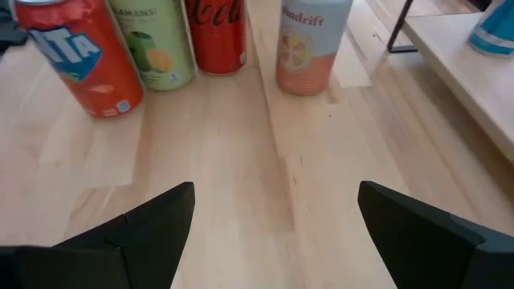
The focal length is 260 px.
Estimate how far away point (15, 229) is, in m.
0.21
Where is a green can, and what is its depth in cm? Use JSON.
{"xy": [150, 18], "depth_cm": 23.3}
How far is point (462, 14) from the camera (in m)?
0.33
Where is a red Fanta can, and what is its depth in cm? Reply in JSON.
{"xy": [70, 27], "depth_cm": 19.7}
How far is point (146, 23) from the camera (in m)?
0.24
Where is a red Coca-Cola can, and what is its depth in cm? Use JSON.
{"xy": [217, 16], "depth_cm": 25.8}
